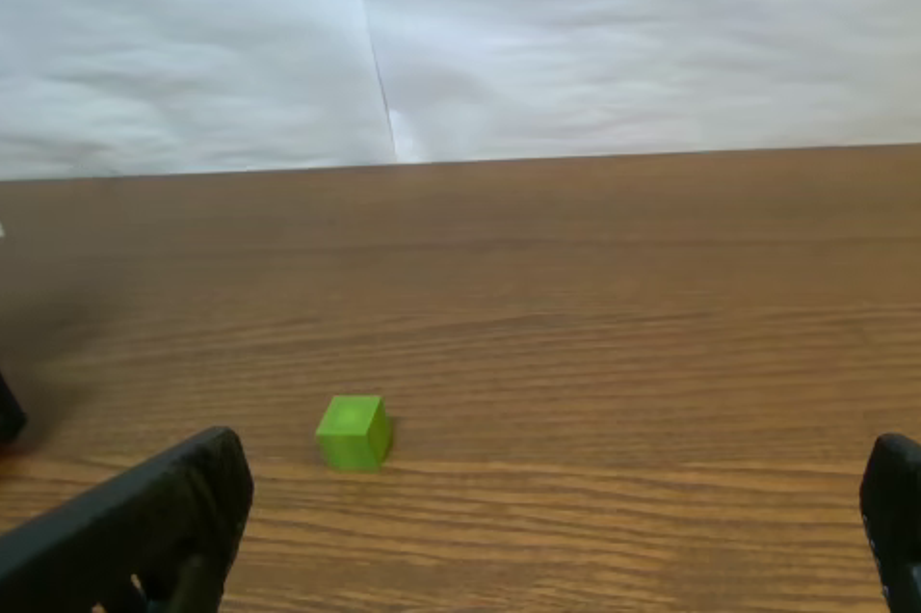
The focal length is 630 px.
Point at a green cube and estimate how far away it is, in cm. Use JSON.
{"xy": [355, 428], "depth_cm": 30.9}
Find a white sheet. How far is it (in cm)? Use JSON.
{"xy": [155, 45], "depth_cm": 61.1}
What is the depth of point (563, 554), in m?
0.270
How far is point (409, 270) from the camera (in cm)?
47.8
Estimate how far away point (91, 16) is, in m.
0.600
